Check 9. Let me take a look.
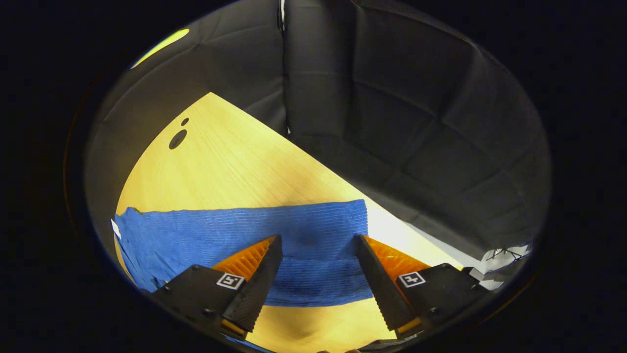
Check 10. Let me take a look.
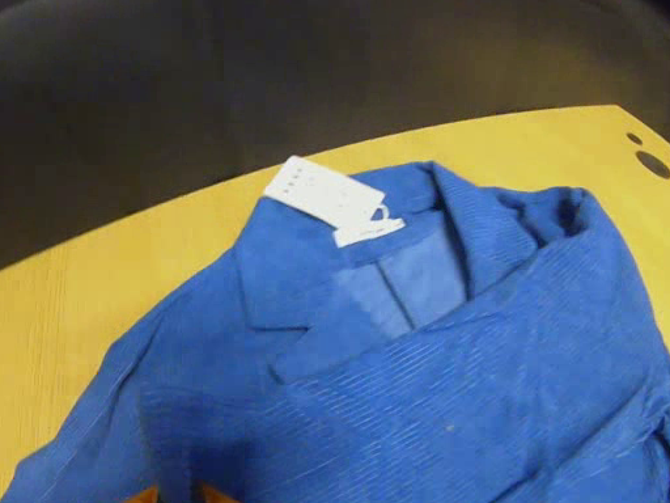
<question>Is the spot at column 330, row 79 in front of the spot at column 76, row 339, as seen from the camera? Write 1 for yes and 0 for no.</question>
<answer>0</answer>
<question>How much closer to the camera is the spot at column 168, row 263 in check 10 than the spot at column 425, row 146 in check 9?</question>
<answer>95 mm</answer>
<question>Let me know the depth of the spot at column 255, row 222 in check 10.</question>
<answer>342 mm</answer>
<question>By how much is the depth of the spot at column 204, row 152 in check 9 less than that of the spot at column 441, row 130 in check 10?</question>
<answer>245 mm</answer>
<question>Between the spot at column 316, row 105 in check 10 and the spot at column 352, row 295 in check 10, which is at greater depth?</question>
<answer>the spot at column 316, row 105 in check 10</answer>
